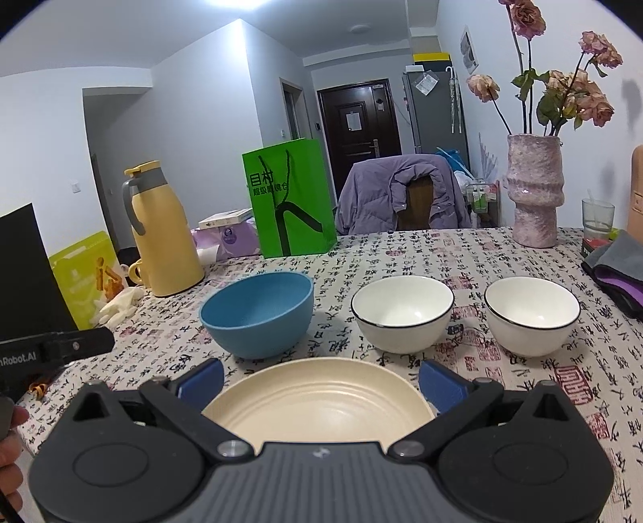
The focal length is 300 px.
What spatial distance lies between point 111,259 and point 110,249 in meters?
0.03

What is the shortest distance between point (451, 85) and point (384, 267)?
2999 mm

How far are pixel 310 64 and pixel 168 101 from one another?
2498 millimetres

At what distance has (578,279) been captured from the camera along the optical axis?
1.251 feet

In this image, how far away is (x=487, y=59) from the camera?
50.90 inches

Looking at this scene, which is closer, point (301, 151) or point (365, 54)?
point (301, 151)

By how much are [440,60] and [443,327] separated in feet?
11.23

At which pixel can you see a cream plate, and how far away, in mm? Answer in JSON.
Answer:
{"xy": [322, 398], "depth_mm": 273}

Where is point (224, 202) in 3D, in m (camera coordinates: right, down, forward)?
(-1.100, -0.980, 3.134)

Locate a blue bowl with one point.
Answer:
[257,314]

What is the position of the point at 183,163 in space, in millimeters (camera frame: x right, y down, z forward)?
(-1632, -1497, 3023)

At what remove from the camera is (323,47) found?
3.51 metres

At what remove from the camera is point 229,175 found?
117.17 inches

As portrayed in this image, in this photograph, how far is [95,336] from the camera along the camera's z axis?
6.33 inches

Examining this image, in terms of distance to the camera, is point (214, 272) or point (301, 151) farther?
point (214, 272)

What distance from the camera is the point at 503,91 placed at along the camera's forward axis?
1.24 m

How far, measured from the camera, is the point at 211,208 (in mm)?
3206

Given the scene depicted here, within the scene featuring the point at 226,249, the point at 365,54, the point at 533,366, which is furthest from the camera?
the point at 365,54

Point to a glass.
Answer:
(598,219)

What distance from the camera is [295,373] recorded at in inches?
11.27
